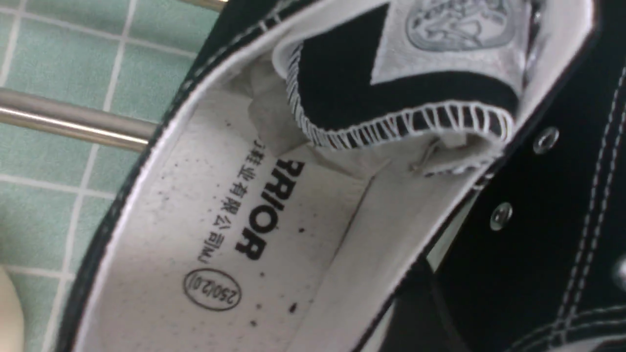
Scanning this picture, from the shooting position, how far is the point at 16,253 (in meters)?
0.19

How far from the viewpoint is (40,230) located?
193 mm

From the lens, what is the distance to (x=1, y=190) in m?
0.19

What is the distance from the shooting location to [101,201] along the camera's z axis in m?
0.20
